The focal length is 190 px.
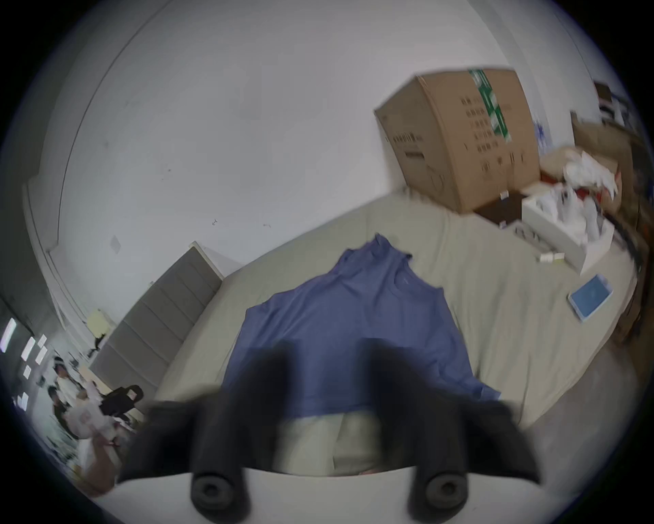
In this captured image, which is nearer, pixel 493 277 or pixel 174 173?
pixel 493 277

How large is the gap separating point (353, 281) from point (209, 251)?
4.245 ft

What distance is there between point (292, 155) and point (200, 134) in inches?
26.70

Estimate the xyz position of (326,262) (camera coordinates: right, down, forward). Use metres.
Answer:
(-0.003, 0.001, 0.817)

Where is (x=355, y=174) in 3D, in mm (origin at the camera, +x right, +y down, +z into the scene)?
(170, -521, 1072)

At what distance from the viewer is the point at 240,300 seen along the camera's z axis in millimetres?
952

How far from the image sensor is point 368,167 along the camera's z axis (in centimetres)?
104.5

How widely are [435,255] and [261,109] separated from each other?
1.18 meters

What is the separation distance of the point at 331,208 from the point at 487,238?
2.985ft

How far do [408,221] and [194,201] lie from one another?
140.1 centimetres

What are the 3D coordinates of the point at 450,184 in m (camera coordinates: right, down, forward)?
(0.468, -0.297, 0.600)

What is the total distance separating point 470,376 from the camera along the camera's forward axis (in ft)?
0.74

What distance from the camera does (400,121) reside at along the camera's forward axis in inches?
27.49

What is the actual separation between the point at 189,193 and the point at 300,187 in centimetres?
83.9

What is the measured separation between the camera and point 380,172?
41.55 inches

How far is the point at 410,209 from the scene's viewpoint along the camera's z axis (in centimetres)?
82.4

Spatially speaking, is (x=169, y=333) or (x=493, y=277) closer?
(x=493, y=277)

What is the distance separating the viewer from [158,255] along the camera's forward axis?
139.5cm

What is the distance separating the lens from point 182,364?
69.8 centimetres

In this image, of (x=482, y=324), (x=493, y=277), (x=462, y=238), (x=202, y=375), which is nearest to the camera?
(x=482, y=324)

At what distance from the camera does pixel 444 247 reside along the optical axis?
51.5 centimetres

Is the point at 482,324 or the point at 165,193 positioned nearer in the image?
the point at 482,324

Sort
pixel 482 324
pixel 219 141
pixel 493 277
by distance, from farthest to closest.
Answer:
pixel 219 141 → pixel 493 277 → pixel 482 324
